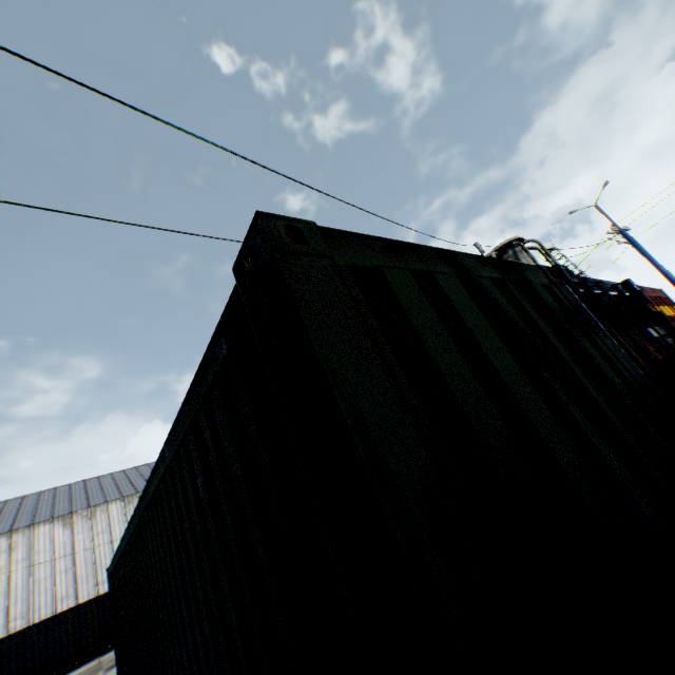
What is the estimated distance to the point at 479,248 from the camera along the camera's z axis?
11266 mm

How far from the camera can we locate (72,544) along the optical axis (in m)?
31.8

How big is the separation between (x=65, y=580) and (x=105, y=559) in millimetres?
3020

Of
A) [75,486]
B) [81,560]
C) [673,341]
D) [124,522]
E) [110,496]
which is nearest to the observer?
[673,341]

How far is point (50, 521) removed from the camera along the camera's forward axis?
106 ft

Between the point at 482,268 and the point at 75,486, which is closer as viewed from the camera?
the point at 482,268

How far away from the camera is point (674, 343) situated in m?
3.75

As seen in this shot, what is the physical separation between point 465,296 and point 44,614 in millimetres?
42985

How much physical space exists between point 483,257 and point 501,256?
900 cm

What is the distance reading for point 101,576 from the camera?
31062 mm

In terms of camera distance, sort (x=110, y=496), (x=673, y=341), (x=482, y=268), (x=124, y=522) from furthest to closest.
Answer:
(x=110, y=496)
(x=124, y=522)
(x=673, y=341)
(x=482, y=268)

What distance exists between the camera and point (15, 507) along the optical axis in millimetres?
36812

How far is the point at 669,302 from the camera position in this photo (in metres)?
5.77

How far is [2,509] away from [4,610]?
1338 centimetres

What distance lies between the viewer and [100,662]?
16.7 metres

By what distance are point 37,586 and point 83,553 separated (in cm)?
354

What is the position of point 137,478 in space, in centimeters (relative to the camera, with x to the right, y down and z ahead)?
(-2513, 1770, 4244)

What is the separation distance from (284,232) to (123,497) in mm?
45473

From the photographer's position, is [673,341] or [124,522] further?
[124,522]

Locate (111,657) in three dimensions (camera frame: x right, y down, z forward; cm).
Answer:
(-1124, 1590, 1677)

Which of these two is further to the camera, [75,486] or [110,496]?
[75,486]

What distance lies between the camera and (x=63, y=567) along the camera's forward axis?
3047 centimetres

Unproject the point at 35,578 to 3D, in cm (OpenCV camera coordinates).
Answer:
(-2620, 2090, 2927)
